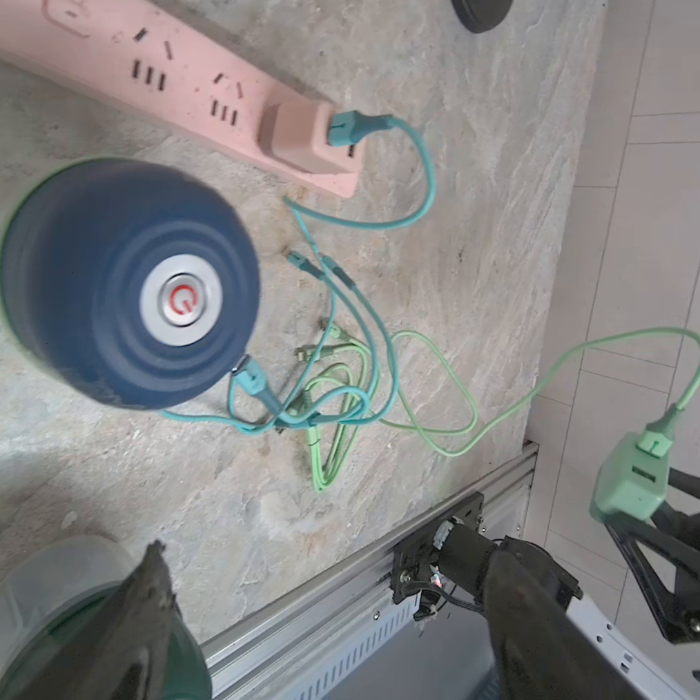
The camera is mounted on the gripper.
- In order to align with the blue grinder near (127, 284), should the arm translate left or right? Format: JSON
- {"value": "left"}
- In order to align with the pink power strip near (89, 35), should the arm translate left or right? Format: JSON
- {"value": "left"}
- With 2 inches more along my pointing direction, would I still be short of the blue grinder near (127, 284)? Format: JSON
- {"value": true}
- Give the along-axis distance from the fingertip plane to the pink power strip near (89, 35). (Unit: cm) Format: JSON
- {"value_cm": 15.9}
